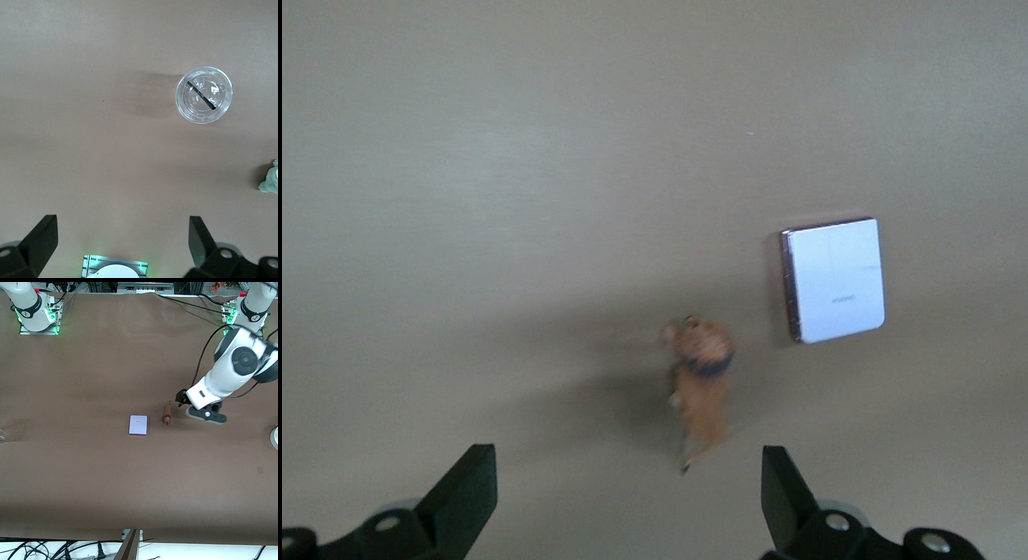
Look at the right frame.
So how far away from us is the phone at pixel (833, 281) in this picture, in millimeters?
Roughly 332 mm.
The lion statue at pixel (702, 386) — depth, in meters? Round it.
Roughly 0.29 m.
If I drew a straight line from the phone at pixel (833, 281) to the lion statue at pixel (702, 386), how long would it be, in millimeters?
Roughly 127 mm.
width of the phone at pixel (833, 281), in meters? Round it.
Roughly 0.08 m.
